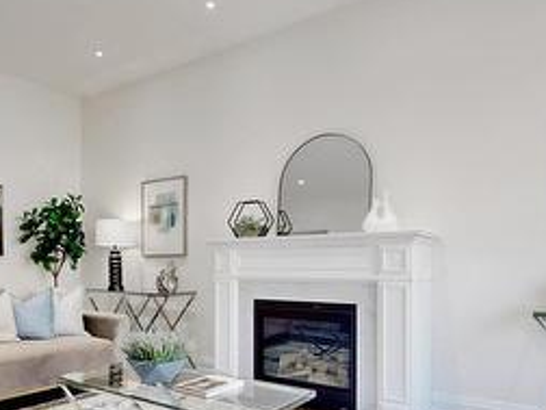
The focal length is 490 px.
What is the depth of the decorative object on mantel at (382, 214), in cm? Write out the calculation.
Endpoints: (384, 192), (384, 231)
True size: about 27.9 cm
Apparent size = 231 - 192 = 39 px
Depth = focal length * true size / apparent size = 490 * 27.9 / 39 = 350.5 cm
